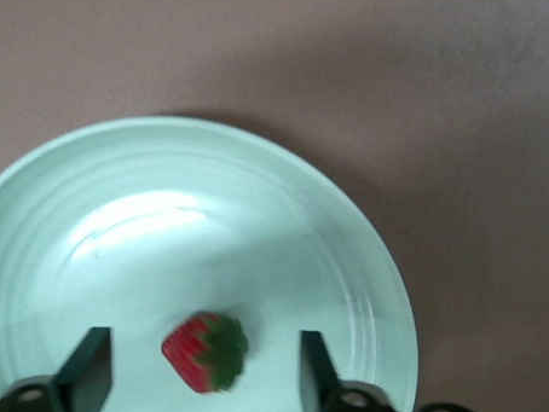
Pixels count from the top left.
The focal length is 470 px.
### From the camera, how far is the spot at (514, 375)? Tell me briefly.
I'd say 214 mm.

### How far off is the spot at (318, 312) from whoever took this picture? Tell me briefly.
The camera is 201 mm from the spot at (318, 312).

### Estimate how far from the lens the spot at (168, 105) is. Tell me briefly.
Looks like 194 mm.

### Can you tell how far the spot at (328, 158) is from the camera? Tell me briefly.
Maybe 198 mm.

### If I'm looking through this camera, how far away is the plate seen at (25, 247)? Tell me briefly.
Approximately 194 mm.

